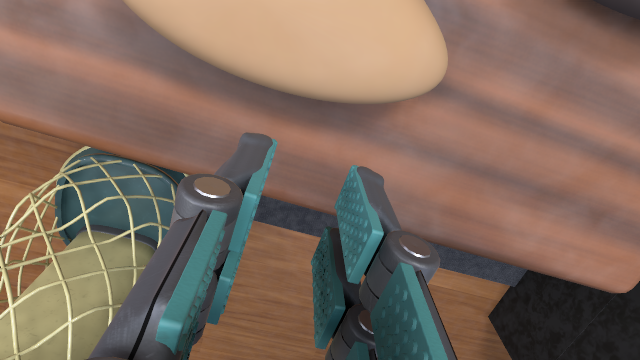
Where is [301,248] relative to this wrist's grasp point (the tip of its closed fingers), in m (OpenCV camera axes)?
(-0.079, 0.311, 1.624)

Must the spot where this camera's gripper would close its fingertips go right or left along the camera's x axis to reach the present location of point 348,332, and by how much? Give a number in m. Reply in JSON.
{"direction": "right", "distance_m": 0.018}

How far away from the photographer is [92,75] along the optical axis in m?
0.220

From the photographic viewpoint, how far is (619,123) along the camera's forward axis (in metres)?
0.248

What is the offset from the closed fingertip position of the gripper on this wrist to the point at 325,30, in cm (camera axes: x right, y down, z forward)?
(1.2, -8.8, 3.5)

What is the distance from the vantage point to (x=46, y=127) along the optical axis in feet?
0.766

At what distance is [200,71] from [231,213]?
6.32 inches

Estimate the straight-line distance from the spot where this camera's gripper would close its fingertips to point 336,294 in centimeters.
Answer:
2.9

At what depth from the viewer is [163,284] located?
0.061 metres

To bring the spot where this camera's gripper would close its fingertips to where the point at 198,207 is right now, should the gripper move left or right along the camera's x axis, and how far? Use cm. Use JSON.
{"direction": "left", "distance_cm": 1.8}

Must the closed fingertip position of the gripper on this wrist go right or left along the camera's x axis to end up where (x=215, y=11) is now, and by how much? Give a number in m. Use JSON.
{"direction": "left", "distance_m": 0.038}

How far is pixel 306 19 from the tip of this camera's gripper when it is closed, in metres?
0.097

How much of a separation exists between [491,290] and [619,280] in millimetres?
1809

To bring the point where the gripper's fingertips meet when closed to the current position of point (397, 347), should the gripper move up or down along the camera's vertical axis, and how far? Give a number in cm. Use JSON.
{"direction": "down", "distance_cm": 1.8}

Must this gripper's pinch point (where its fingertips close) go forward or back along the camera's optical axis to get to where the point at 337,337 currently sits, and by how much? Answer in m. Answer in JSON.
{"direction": "back", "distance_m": 0.020}

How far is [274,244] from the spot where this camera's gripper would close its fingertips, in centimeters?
164.8

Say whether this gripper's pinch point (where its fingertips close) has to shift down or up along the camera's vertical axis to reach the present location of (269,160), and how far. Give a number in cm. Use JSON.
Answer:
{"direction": "up", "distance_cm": 2.5}

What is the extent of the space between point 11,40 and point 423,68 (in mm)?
233

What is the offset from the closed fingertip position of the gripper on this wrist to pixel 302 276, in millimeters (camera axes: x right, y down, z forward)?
(-78, 467, 1703)

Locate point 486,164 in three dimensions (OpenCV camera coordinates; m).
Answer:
(0.117, -0.011, 0.256)
